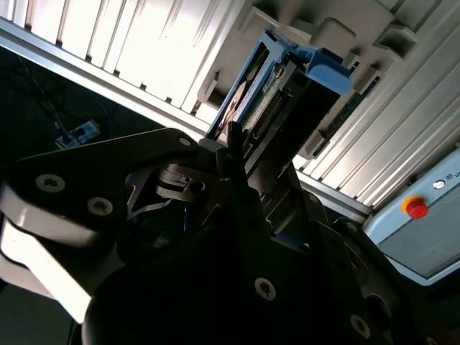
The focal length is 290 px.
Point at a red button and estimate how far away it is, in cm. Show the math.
Location: (415, 208)
Opposite edges: (411, 202), (423, 217)
Span in pixels = sqrt((423 - 411)**2 + (217 - 202)**2) = 19 px
True span ~ 3.1 cm
Distance = focal length * true span / span in pixels = 290 * 3.1 / 19 = 47.3 cm
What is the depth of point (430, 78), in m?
0.394
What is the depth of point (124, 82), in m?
0.399
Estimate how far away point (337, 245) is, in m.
0.094
